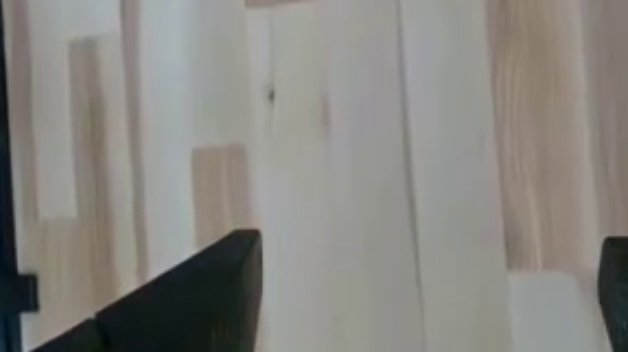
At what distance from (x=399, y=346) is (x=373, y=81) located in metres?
0.14

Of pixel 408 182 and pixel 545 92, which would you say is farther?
pixel 408 182

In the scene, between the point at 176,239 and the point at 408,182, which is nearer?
the point at 408,182

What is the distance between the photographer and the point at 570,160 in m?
0.32

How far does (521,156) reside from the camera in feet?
1.09

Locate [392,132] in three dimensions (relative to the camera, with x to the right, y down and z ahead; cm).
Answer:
(4.1, -2.3, 36.0)

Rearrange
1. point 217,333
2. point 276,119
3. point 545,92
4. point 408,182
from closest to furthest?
1. point 217,333
2. point 545,92
3. point 408,182
4. point 276,119

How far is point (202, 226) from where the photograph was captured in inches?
16.31

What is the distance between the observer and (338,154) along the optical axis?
0.38 m

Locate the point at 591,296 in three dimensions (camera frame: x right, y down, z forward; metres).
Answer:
(0.128, 0.055, 0.320)

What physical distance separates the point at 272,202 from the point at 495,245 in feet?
0.41

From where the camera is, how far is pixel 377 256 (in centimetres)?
36.7

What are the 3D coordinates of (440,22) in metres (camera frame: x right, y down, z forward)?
(0.064, -0.076, 0.347)

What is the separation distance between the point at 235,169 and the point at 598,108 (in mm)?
197

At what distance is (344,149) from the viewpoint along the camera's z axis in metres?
0.37

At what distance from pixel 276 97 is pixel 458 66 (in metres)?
0.10

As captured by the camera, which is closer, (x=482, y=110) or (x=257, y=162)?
(x=482, y=110)

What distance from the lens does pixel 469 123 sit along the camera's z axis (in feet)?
1.12

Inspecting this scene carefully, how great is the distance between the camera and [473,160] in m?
0.34

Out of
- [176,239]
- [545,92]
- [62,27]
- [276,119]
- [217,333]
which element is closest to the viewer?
[217,333]

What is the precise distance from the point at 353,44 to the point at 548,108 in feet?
0.35

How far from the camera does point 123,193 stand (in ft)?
1.44

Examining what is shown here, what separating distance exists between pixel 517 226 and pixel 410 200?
5.5cm
